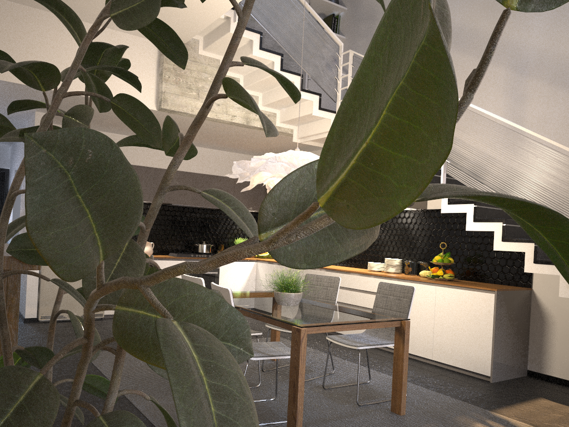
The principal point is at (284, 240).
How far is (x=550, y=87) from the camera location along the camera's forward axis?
4.91m

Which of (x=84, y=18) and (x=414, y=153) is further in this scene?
(x=84, y=18)

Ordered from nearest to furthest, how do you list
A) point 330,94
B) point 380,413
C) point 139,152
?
point 380,413, point 330,94, point 139,152

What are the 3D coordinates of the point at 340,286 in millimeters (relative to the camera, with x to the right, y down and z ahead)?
(747, 609, 6515)

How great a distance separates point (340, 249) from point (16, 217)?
30.0ft

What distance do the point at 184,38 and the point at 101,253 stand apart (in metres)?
5.90

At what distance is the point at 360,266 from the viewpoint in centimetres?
704

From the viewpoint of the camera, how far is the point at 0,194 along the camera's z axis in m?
9.19

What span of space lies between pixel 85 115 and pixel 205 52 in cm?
540

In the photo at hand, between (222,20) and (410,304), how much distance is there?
380cm

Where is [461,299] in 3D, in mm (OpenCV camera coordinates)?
(1782, 592, 4953)

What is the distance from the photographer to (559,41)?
4860 millimetres

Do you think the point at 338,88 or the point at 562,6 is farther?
the point at 338,88

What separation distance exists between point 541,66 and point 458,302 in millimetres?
2539

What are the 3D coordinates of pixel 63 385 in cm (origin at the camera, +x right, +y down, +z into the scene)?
(-176, 115, 391)

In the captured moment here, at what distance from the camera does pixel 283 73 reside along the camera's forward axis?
226 inches

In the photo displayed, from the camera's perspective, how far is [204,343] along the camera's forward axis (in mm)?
465

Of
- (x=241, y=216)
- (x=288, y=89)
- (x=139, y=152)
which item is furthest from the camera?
(x=139, y=152)

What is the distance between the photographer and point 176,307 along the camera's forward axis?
57 cm

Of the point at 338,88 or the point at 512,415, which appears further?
the point at 338,88

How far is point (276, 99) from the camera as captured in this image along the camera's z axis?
6.23m

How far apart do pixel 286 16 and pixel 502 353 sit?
4.31 m

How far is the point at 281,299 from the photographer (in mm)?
3979
